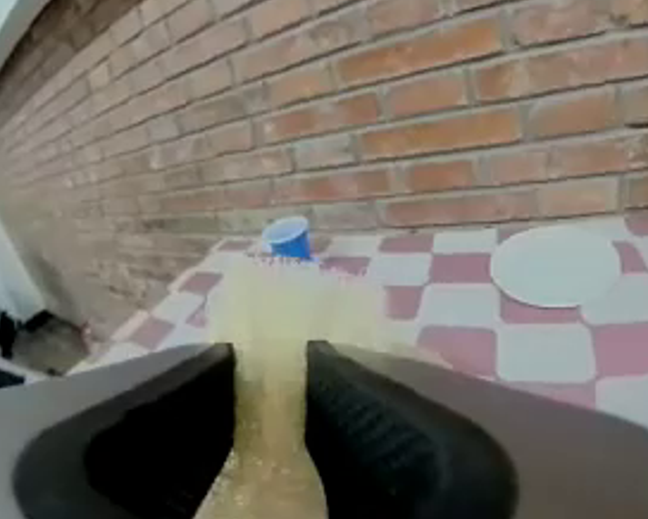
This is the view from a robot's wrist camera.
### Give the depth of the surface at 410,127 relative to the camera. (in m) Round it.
Approx. 0.51 m

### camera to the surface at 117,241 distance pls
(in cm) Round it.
Approx. 112 cm

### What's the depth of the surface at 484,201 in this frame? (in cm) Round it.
Approx. 53 cm

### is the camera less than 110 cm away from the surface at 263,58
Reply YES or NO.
YES

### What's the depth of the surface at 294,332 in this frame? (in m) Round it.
Approx. 0.13 m

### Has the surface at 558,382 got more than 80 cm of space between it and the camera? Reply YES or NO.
NO

